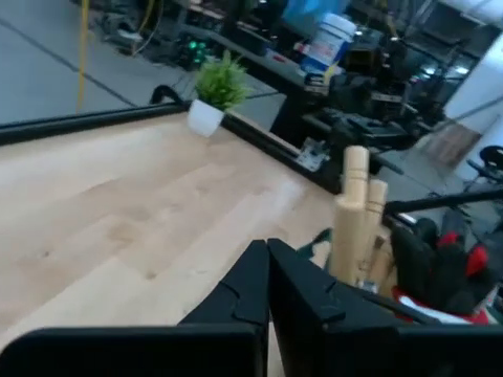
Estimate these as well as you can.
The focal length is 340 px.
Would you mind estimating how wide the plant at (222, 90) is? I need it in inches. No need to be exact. 4 inches.
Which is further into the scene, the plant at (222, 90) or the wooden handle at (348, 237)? The plant.
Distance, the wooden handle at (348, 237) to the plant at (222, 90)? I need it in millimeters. 526 millimeters.
